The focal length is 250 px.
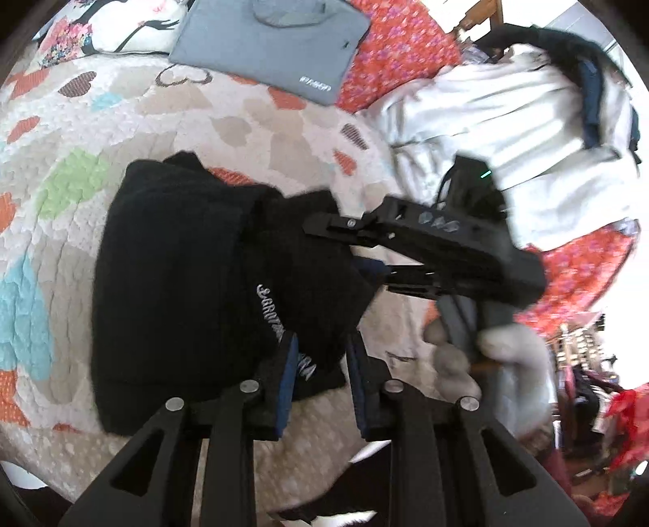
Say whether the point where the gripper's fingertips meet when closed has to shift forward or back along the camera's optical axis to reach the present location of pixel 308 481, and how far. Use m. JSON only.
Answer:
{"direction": "forward", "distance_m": 0.023}

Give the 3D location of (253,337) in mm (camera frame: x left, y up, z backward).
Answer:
(44, -41, -149)

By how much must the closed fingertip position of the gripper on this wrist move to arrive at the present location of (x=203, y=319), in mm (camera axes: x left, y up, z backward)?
(74, 6, -10)

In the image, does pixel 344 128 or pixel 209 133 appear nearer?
pixel 209 133

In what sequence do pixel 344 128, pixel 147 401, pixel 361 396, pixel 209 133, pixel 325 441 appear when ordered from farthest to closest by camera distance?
pixel 344 128, pixel 209 133, pixel 325 441, pixel 147 401, pixel 361 396

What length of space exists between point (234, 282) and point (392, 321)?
0.21 m

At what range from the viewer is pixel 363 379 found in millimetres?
84

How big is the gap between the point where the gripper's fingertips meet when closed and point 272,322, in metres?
0.04

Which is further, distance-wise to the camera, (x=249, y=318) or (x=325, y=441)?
(x=325, y=441)

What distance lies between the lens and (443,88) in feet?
1.49

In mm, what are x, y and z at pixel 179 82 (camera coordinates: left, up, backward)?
(240, 316, -269)

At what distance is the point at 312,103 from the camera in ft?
1.46

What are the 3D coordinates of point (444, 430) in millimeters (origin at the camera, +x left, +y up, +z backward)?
(-39, -51, -62)

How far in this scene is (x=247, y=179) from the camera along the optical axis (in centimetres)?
26.3

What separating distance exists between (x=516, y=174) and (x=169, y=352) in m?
0.67

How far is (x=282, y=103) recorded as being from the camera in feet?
1.27

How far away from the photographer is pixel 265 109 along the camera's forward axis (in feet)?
1.15

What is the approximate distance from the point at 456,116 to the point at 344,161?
339 mm

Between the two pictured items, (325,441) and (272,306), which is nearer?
(272,306)

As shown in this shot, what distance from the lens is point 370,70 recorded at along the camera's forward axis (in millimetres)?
483

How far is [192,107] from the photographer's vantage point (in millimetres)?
263

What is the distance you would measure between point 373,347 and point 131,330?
228 mm

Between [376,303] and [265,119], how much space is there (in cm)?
32.6

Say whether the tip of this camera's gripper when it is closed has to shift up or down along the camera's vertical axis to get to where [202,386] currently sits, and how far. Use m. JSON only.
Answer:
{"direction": "down", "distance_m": 0.035}

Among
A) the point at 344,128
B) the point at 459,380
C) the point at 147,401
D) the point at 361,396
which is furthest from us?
the point at 344,128

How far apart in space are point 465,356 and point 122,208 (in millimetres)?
254

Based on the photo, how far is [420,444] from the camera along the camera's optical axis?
0.164 ft
